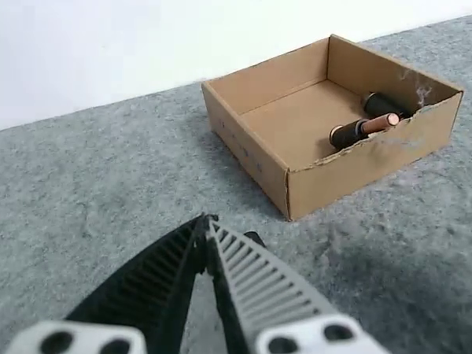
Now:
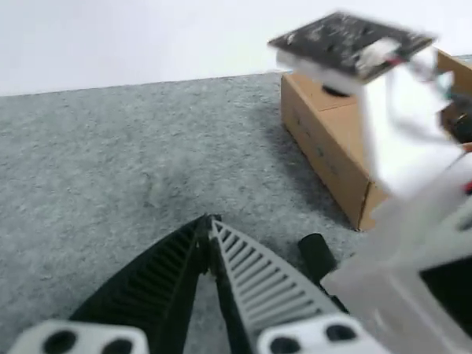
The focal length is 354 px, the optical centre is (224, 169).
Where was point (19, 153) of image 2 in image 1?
out of view
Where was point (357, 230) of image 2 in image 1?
[290, 220]
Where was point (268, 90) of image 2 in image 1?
[197, 99]
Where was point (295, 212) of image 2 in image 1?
[232, 214]
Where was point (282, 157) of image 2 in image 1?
[215, 163]
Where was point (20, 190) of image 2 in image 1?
out of view
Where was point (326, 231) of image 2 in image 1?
[261, 227]
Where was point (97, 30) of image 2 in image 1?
[12, 66]
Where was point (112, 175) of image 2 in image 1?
[46, 211]
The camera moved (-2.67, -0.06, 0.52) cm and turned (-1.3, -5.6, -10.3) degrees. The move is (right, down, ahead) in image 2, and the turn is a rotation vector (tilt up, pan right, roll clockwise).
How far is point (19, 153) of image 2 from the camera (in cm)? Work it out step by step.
In image 1: out of view, so can't triangulate
Depth ~ 36.2 cm
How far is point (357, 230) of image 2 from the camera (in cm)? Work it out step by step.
In image 1: (290, 220)
Lens distortion: small
With the camera's turn undone = (290, 220) rotated by (1.3, 5.6, 10.3) degrees = (316, 227)
Disparity in x = 316 - 357 = -41 px
Pixels from centre = 316 - 224 = 92 px
Depth = (focal length * move right - pixels from centre * move ahead) / disparity = (354 * (-2.67) - 92 * 0.52) / (-41) = (-945.18 - 47.84) / (-41) = -993.02 / (-41) = 24.2 cm
